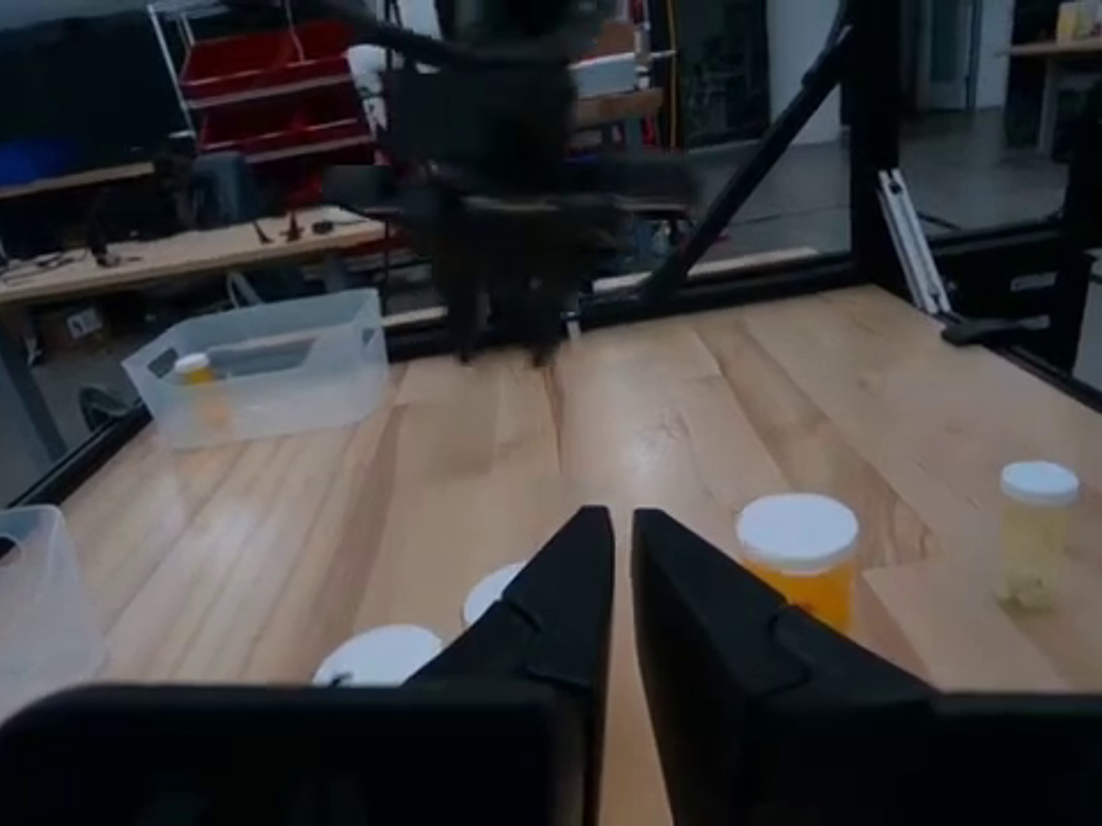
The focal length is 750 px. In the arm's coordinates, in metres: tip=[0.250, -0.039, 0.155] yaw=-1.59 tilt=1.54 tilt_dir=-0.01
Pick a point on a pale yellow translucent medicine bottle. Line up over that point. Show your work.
Pale yellow translucent medicine bottle: at (1036, 482)
Going straight down, the gripper lands: below the picture
Gap right in the picture: about 0.169 m
Gap up in the picture: about 0.174 m
Picture right, in the arm's axes = (cos(yaw), sin(yaw)) = (cos(-1.59), sin(-1.59)) = (-0.019, -1.000)
Picture up, in the arm's axes = (-sin(yaw), cos(yaw)) = (1.000, -0.019)
Move = gap right * picture right + gap up * picture up = 0.169 * (-0.019, -1.000) + 0.174 * (1.000, -0.019) = (0.171, -0.172) m
New position = tip + move = (0.250, -0.039) + (0.171, -0.172) = (0.421, -0.211) m
Length of the move = sqrt(0.171^2 + (-0.172)^2) = 0.243 m
Already lined up (within 0.02 m)? 0.243 >= 0.02, so no
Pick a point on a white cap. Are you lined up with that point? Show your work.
White cap: at (797, 528)
Going straight down, the gripper lands: below the picture
Gap right in the picture: about 0.066 m
Gap up in the picture: about 0.156 m
Picture right, in the arm's axes = (cos(yaw), sin(yaw)) = (cos(-1.59), sin(-1.59)) = (-0.019, -1.000)
Picture up, in the arm's axes = (-sin(yaw), cos(yaw)) = (1.000, -0.019)
Move = gap right * picture right + gap up * picture up = 0.066 * (-0.019, -1.000) + 0.156 * (1.000, -0.019) = (0.155, -0.069) m
New position = tip + move = (0.250, -0.039) + (0.155, -0.069) = (0.405, -0.108) m
Length of the move = sqrt(0.155^2 + (-0.069)^2) = 0.170 m
Lined up (within 0.02 m)? 0.170 >= 0.02, so no
